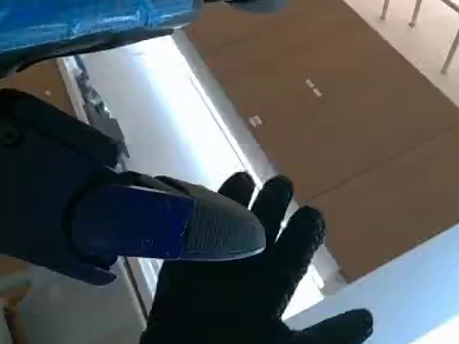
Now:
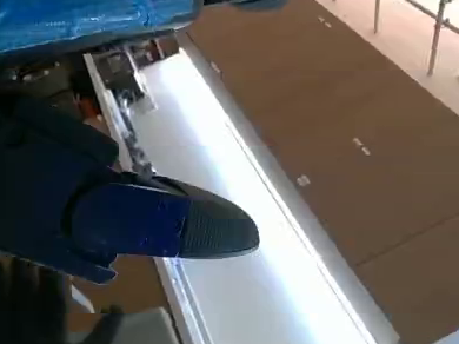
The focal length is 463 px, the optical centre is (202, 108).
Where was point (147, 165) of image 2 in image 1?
[100, 104]
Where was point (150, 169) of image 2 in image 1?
[102, 109]
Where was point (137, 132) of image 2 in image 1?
[88, 70]
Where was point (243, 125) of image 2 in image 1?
[197, 65]
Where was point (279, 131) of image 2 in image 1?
[233, 72]
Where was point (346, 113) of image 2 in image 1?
[300, 55]
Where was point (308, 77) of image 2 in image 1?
[265, 17]
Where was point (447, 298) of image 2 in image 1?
[385, 231]
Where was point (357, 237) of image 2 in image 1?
[304, 175]
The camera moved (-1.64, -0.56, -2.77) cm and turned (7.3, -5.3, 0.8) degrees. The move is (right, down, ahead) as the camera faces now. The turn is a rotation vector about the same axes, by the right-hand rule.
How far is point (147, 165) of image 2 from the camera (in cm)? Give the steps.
Match in image 1: (100, 104)
Lens distortion: small
Without the rotation = (100, 104) rotated by (-7.3, 5.3, -0.8) degrees = (144, 164)
Parallax in x = 144 - 147 = -3 px, too small to triangulate
Estimated depth ≈ 264.4 cm
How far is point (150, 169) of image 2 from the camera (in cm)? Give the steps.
Match in image 1: (102, 109)
Lens distortion: small
Without the rotation = (102, 109) rotated by (-7.3, 5.3, -0.8) degrees = (146, 169)
Parallax in x = 146 - 150 = -4 px, too small to triangulate
Estimated depth ≈ 262.7 cm
